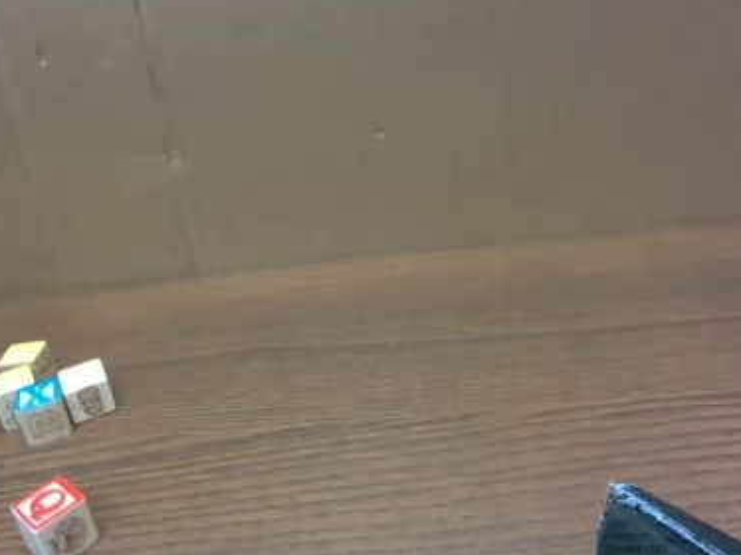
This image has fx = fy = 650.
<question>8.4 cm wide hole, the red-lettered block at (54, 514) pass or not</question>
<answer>Yes</answer>
